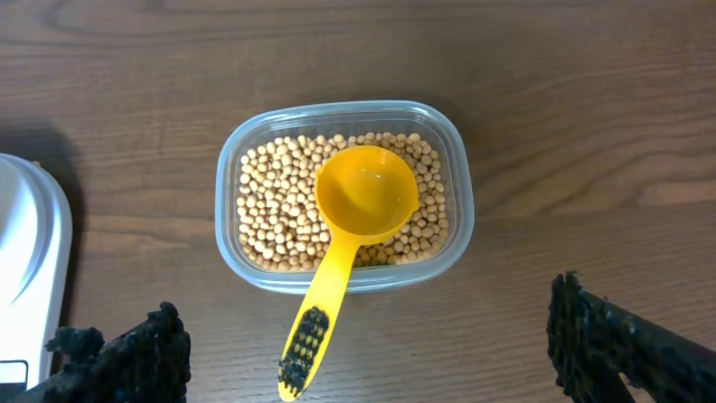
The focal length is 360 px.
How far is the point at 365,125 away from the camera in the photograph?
9.89 inches

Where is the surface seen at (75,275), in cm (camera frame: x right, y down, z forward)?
(-22.8, 6.2, 29.4)

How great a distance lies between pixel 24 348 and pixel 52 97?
0.730 feet

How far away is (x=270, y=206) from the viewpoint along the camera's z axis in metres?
0.243

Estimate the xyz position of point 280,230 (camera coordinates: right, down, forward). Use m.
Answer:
(-0.049, 0.020, 0.238)

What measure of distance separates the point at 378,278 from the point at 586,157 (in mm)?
216

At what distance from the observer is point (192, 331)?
279 mm

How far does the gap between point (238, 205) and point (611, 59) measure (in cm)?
34.4

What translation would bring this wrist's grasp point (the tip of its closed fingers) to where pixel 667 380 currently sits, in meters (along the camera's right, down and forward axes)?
(0.050, -0.006, -0.037)

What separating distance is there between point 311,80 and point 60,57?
9.79 inches

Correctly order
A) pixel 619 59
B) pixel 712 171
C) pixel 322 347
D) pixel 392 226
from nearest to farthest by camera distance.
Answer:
pixel 322 347, pixel 392 226, pixel 712 171, pixel 619 59

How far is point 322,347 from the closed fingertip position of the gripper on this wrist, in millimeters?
110

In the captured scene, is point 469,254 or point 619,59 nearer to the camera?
point 469,254

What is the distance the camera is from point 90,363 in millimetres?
68

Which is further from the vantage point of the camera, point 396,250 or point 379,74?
point 379,74

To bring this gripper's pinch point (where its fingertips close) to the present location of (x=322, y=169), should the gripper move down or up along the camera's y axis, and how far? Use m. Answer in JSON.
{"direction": "up", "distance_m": 0.054}

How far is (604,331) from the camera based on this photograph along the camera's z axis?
70 millimetres

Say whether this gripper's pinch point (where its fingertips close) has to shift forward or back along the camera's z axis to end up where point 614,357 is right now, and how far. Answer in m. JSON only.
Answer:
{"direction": "back", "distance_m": 0.028}

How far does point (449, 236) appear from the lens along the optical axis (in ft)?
0.747

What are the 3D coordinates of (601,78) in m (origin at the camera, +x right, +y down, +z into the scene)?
(0.219, -0.107, 0.319)

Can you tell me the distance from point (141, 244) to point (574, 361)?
0.315 m

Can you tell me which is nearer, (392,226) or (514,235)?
(392,226)

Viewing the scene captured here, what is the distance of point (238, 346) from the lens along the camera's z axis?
275mm

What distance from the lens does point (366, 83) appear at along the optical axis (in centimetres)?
32.8

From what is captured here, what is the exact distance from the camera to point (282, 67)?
1.100 feet

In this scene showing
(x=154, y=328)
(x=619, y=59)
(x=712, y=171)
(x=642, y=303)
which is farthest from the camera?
(x=619, y=59)

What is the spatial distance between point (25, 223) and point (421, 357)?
31.1 cm
